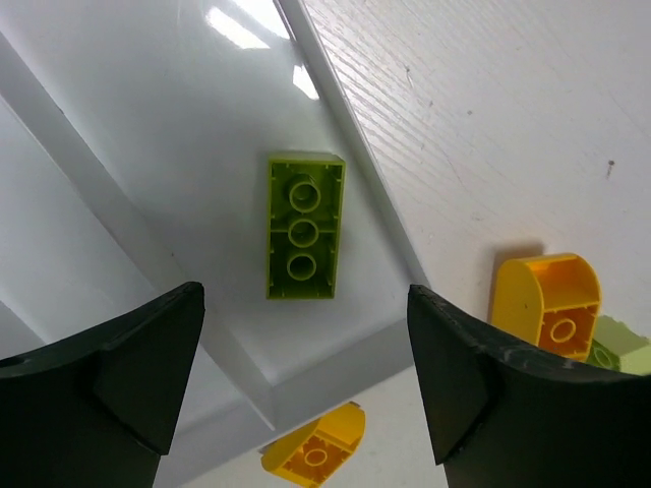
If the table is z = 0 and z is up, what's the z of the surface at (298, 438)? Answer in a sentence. The surface at (298, 438) is 17 millimeters above the table.
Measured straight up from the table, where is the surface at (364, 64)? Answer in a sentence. Measured up from the table, the surface at (364, 64) is at 0 millimeters.
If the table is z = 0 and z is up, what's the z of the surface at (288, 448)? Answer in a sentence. The surface at (288, 448) is 16 millimeters above the table.
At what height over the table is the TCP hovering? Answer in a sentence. To bring its tips level with the table, the hand must descend 53 millimeters.
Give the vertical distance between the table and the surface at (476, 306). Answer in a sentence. Measured up from the table, the surface at (476, 306) is at 0 millimeters.
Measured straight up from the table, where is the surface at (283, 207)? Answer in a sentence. Measured up from the table, the surface at (283, 207) is at 20 millimeters.
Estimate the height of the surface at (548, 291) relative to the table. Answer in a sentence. The surface at (548, 291) is 34 millimeters above the table.
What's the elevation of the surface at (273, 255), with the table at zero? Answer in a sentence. The surface at (273, 255) is 20 millimeters above the table.
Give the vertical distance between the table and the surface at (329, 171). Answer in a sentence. The surface at (329, 171) is 20 millimeters above the table.
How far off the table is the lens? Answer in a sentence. The camera is 184 millimeters above the table.
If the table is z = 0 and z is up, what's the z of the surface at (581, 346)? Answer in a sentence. Measured up from the table, the surface at (581, 346) is at 39 millimeters.
